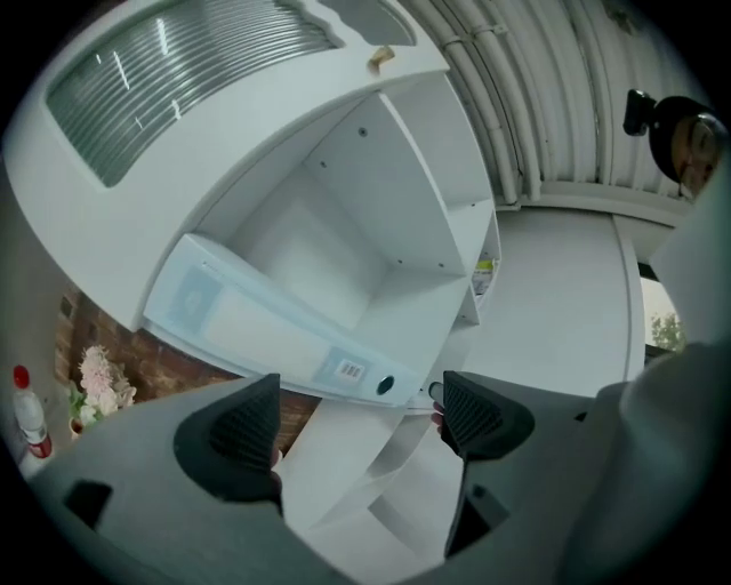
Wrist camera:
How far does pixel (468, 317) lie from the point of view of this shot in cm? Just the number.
53.7
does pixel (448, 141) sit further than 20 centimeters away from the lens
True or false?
True
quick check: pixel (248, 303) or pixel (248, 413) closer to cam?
pixel (248, 413)
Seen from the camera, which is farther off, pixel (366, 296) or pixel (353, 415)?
pixel (366, 296)
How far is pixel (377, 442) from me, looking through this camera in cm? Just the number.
29.7
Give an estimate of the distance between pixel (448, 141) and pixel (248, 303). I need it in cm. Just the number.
58.6
